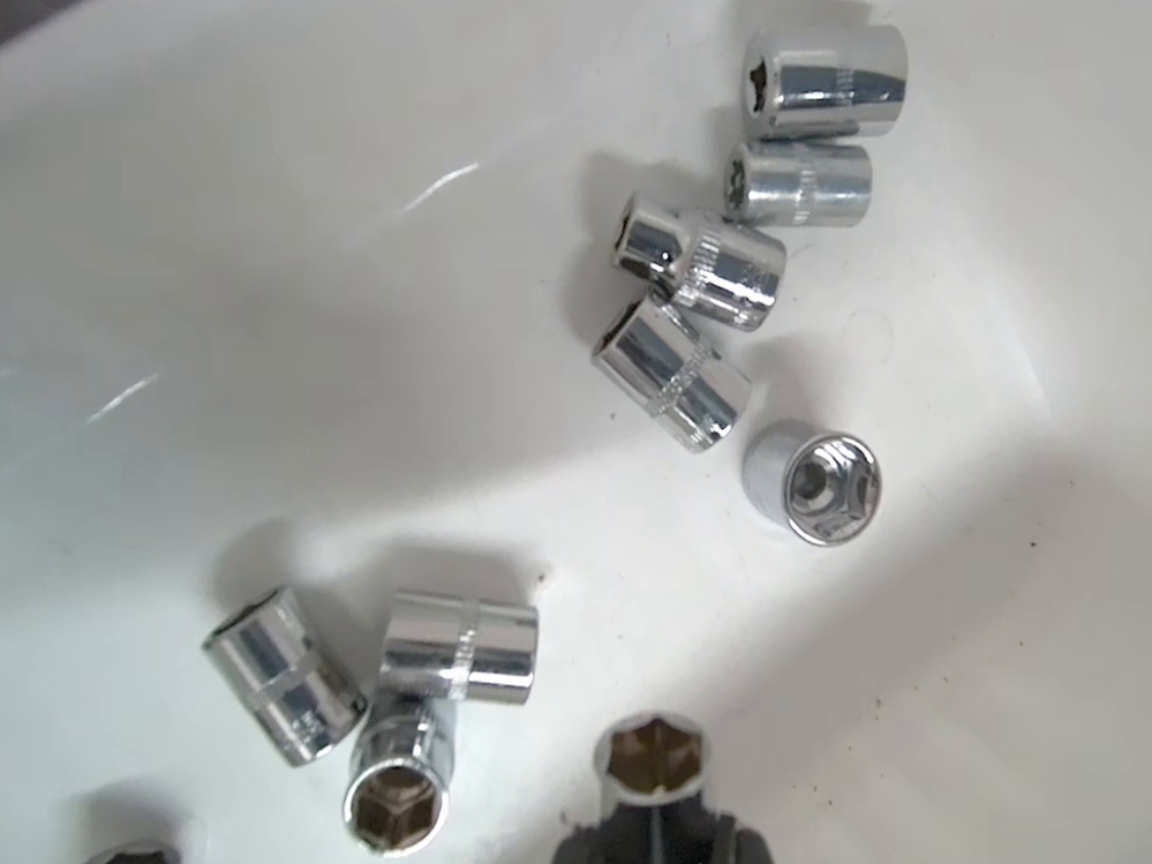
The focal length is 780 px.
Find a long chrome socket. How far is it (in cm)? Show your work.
Position in the image: (709, 264)
Edge pixels: (616, 235), (777, 289)
Apparent span = √((777 − 616)² + (289 − 235)²) = 170 px
True span ≈ 2.9 cm
Distance from the camera = focal length × true span ÷ apparent span = 780 × 2.9 ÷ 170 = 13.3 cm
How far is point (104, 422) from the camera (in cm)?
12.2
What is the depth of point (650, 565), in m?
0.148
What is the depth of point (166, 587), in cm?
12.8
